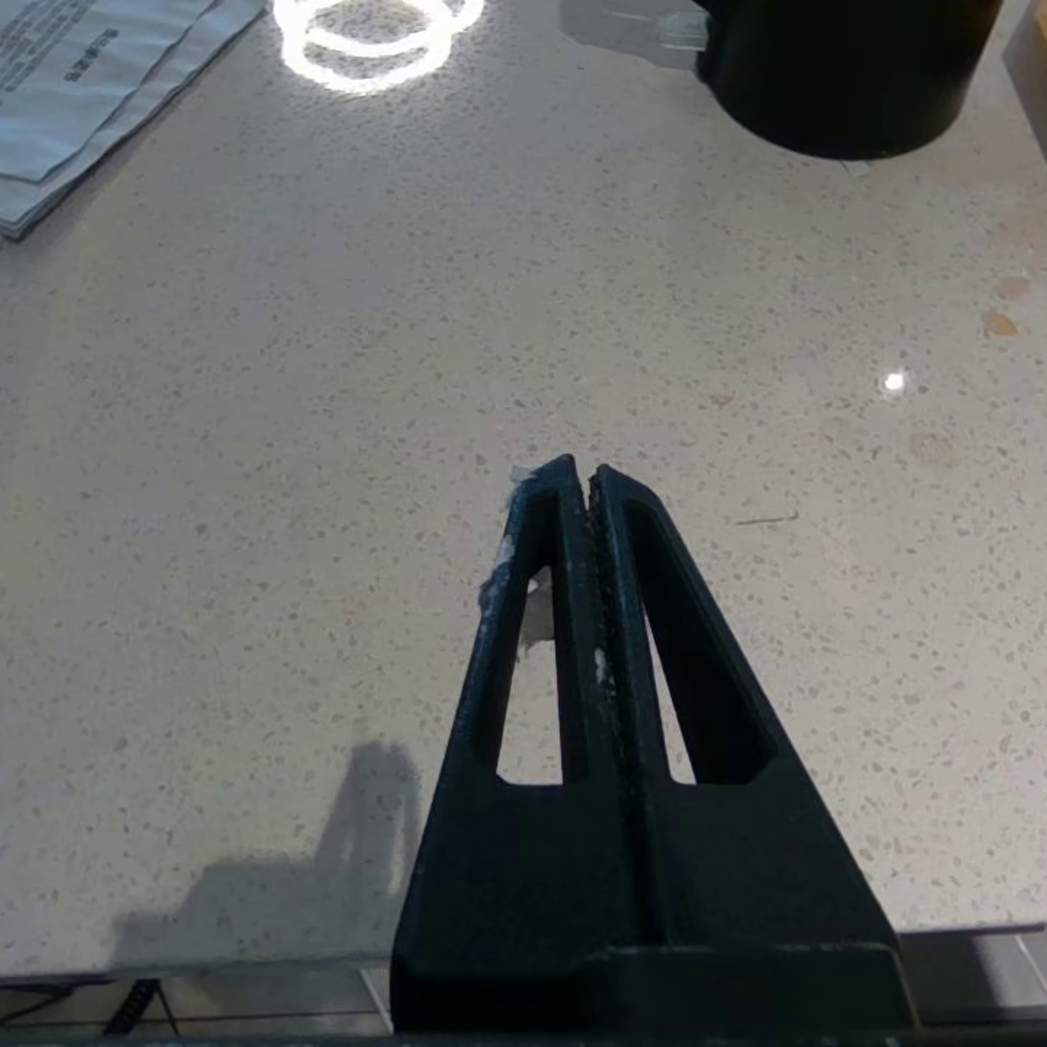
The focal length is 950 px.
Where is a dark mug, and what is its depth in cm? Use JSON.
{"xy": [835, 74], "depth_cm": 43.7}
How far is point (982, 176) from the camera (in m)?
0.47
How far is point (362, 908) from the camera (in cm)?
30.2
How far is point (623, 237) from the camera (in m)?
0.45
